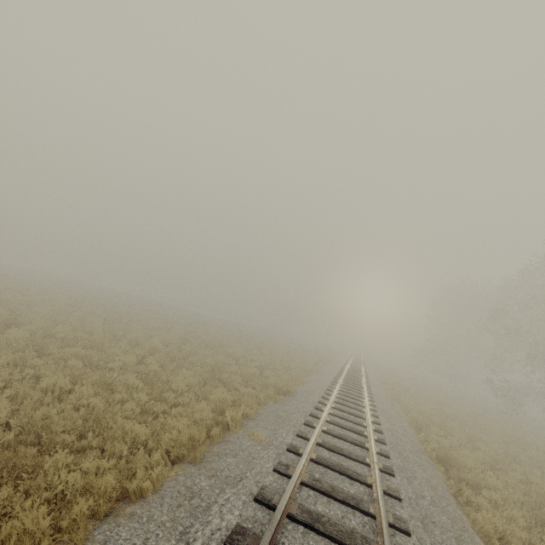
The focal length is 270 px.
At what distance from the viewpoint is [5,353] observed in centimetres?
770

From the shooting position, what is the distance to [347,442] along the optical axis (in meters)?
7.95

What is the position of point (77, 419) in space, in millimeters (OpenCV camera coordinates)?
(-4081, 3081, 5715)

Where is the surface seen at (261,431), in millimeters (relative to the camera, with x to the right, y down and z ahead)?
(-291, 4348, 7461)

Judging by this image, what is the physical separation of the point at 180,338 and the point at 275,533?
1658 centimetres

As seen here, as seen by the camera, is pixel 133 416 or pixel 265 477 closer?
pixel 265 477

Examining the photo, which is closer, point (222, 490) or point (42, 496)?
point (42, 496)

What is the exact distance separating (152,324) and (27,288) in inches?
479

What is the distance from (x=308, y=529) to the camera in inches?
161

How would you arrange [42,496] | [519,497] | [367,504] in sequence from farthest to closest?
[519,497]
[367,504]
[42,496]

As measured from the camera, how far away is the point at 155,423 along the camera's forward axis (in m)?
6.51

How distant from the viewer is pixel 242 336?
3281 centimetres

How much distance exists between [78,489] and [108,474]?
409mm

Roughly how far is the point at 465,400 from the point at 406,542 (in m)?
34.0

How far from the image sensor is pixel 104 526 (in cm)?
351

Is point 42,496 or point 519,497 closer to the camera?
point 42,496

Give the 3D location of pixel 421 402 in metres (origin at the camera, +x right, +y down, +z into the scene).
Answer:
(11.64, 10.11, 21.22)

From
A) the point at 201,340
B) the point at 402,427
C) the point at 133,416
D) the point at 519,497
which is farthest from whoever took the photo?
the point at 201,340

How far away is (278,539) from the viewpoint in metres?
3.76

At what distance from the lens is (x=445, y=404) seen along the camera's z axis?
77.9 ft
